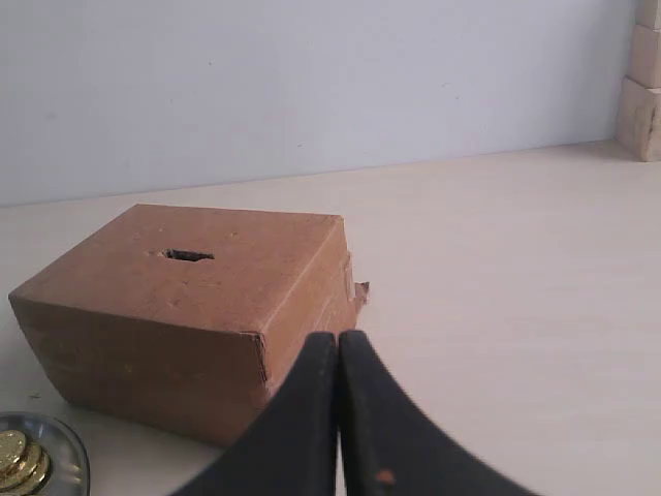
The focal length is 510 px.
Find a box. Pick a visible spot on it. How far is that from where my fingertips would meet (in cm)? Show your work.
Where the fingertips would meet: at (335, 370), depth ≈ 12.0 cm
Box: at (187, 311), depth ≈ 30.4 cm
Forward = object depth - fingertip depth = 30.4 - 12.0 = 18.4 cm
Right of the fingertips ≈ -8.6 cm
Down from the fingertips ≈ 1.7 cm
Total distance = √(forward² + right² + down²) = √(18.4² + (-8.6)² + 1.7²) = 20.4 cm
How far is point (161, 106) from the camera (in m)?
0.69
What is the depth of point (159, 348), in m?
0.31
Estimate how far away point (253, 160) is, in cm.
72.2
